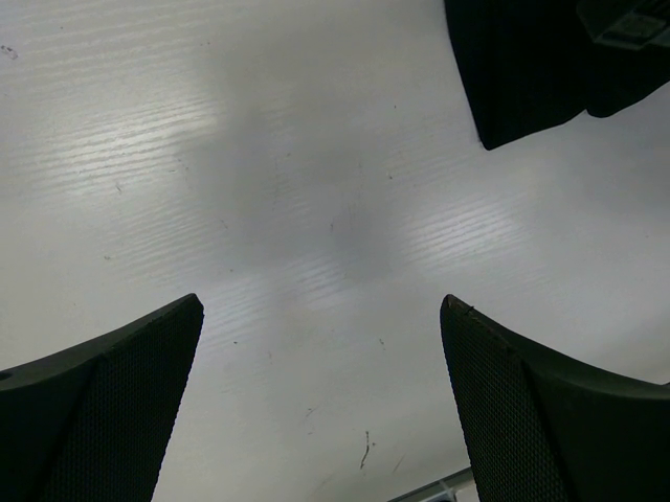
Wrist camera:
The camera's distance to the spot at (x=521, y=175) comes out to 293 millimetres.
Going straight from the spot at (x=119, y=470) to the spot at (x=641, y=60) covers 352 millimetres.
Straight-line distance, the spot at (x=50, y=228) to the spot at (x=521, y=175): 307 millimetres.
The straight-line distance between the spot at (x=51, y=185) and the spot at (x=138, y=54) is 88 millimetres.
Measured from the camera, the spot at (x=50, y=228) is 236 millimetres away.
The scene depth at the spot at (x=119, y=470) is 92 millimetres.
